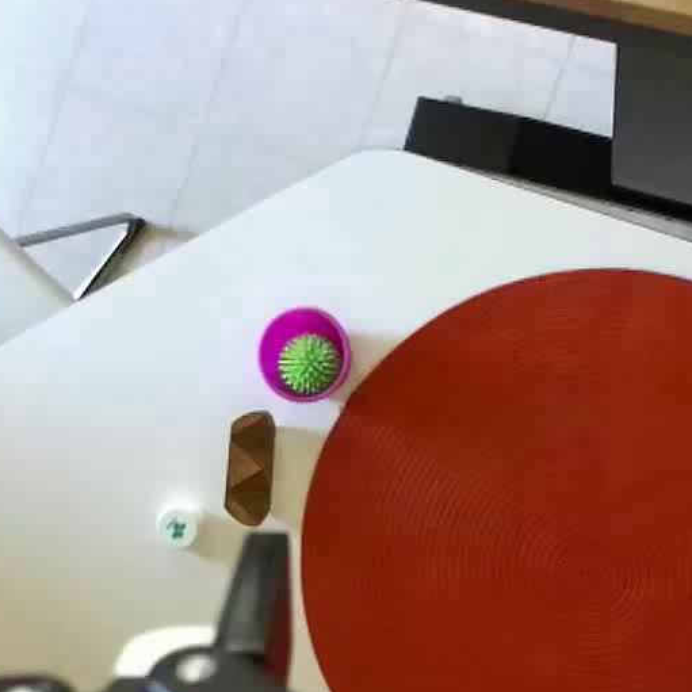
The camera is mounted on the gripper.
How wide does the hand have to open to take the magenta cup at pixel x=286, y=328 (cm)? Somewhere near 5.9 centimeters.
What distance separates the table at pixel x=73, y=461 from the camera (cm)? I'd say 68.9 centimeters.
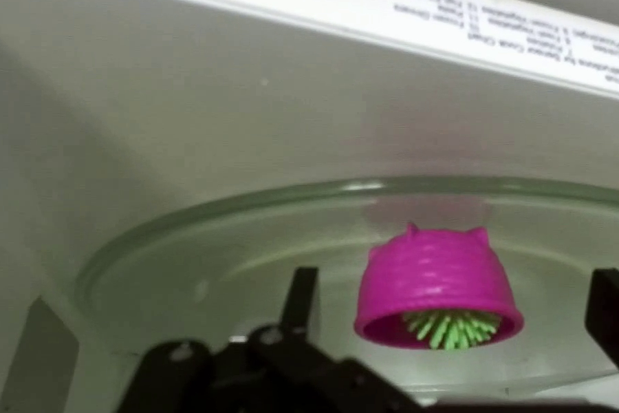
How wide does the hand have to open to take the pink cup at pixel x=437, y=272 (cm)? Somewhere near 5.4 centimeters.
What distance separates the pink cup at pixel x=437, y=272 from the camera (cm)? I'd say 17.2 centimeters.
